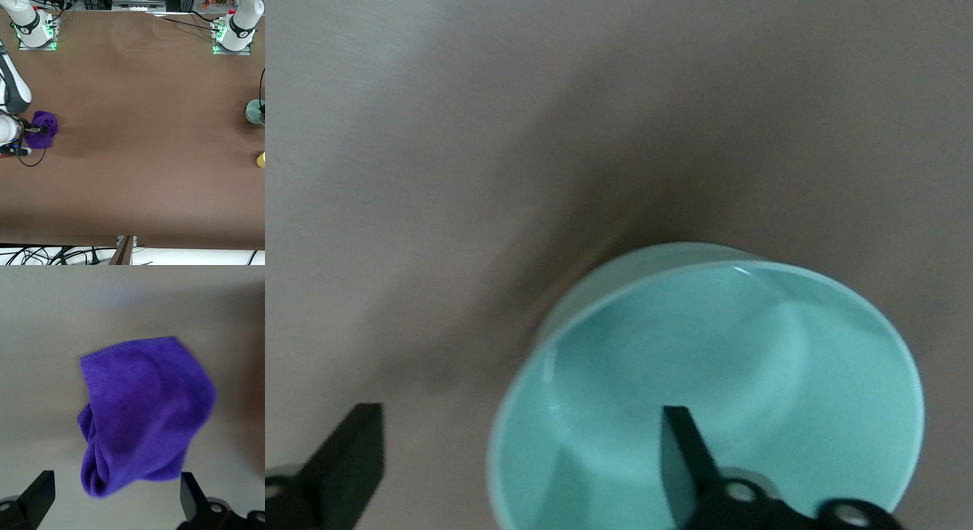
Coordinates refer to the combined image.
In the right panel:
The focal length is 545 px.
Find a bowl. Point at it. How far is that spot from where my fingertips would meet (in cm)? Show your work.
Where the fingertips would meet: at (524, 422), depth ≈ 16.4 cm
Bowl: at (710, 402), depth ≈ 19.8 cm
Ahead = object depth - fingertip depth = 19.8 - 16.4 = 3.4 cm
Right of the fingertips ≈ 6.6 cm
Down from the fingertips ≈ 0.6 cm
Straight-line distance = √(ahead² + right² + down²) = √(3.4² + 6.6² + 0.6²) = 7.4 cm
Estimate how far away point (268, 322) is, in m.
0.180
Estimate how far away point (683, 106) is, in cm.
16.4
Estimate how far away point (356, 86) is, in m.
0.157
